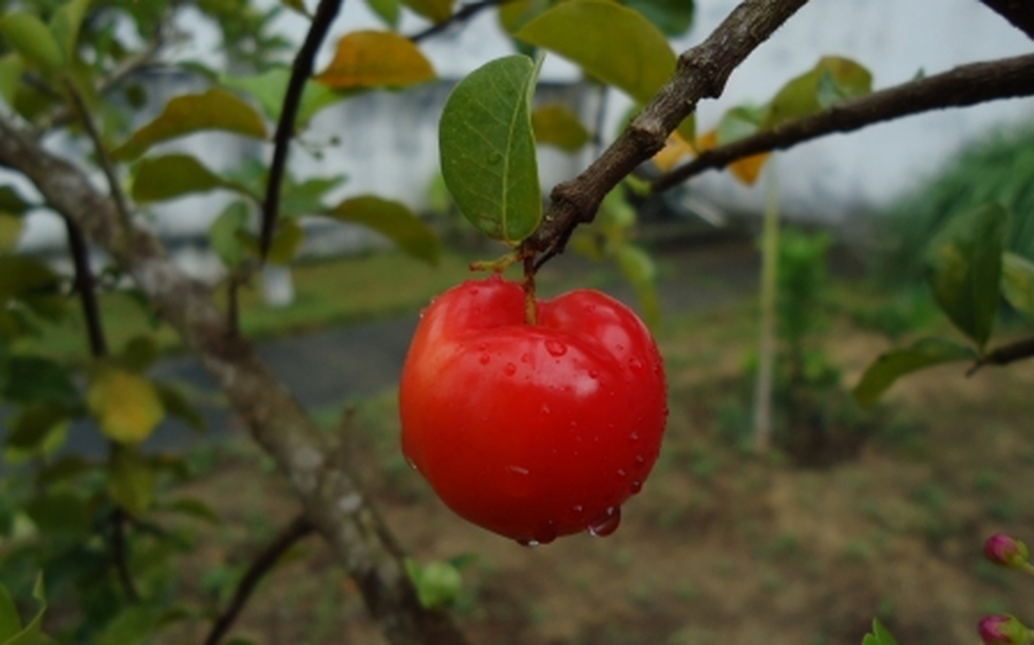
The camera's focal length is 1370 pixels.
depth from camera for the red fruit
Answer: 13.4 centimeters
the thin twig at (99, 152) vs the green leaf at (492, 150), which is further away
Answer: the thin twig
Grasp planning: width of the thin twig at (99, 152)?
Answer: 0.2 centimeters
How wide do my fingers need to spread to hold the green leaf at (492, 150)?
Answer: 0.9 centimeters
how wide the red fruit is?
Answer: 2.6 centimeters
